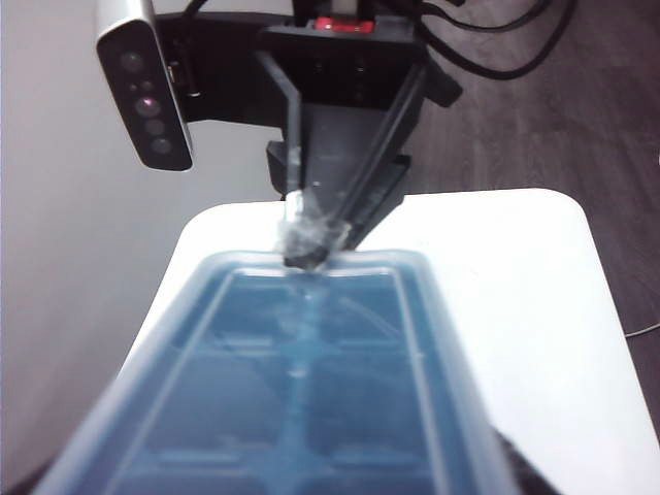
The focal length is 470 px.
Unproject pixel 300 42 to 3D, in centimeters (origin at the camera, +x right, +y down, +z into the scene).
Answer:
(-1.3, -7.2, 16.4)

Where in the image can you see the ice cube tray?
(299, 392)

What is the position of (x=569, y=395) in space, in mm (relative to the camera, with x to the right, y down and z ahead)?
(169, 107, 344)

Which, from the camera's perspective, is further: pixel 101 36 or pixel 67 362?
pixel 67 362

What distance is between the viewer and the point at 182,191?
3.499 ft

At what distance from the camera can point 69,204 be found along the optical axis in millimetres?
779

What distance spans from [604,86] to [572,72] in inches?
6.64

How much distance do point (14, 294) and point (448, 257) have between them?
623 mm

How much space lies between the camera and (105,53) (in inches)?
6.99

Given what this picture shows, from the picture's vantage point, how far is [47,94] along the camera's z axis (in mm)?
743

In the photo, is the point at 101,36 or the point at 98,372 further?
the point at 98,372

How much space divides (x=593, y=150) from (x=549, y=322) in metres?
1.44

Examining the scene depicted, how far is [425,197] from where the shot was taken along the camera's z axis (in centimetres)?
54.6

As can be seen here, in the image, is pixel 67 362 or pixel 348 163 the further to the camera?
pixel 67 362

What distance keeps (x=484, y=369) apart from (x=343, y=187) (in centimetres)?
27.2

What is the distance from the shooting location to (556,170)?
1552 millimetres

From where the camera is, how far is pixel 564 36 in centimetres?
224.9

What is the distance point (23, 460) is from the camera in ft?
2.26
